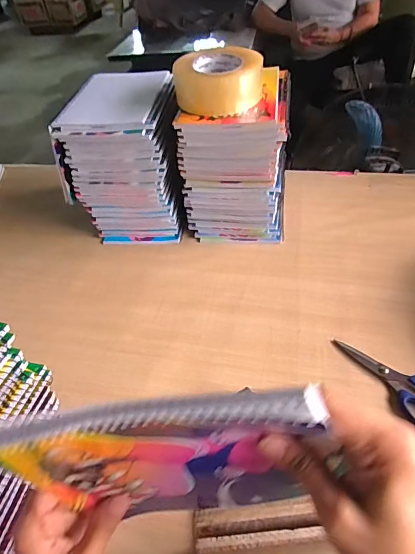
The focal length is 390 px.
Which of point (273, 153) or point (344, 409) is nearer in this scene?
point (344, 409)

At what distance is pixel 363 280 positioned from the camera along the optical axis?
2.071ft

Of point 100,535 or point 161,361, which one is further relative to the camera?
point 161,361

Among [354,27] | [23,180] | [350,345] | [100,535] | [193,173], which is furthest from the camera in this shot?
[354,27]

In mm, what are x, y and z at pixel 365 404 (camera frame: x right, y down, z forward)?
(194, 156, 483)

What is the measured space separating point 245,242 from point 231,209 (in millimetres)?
72

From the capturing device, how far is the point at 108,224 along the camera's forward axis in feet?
2.46

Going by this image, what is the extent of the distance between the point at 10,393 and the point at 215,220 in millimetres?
457

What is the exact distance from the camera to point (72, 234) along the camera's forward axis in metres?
0.83

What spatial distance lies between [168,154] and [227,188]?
113mm

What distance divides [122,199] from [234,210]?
0.20 meters

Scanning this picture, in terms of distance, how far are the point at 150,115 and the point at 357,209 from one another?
430mm

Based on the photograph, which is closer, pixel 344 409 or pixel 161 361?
pixel 344 409

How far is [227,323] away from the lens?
0.60 metres

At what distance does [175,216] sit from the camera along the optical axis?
2.376ft

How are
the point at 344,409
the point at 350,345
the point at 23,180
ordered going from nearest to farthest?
the point at 344,409 < the point at 350,345 < the point at 23,180

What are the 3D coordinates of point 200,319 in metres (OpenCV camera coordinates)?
(-0.010, 0.065, 0.608)

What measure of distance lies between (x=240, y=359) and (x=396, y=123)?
2244 millimetres

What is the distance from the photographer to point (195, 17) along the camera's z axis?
7.676 ft

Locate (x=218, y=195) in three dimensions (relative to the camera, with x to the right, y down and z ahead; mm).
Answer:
(18, -140, 676)

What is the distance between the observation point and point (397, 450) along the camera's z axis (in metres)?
0.19

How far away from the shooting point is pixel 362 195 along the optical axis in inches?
31.39

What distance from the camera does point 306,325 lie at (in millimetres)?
576
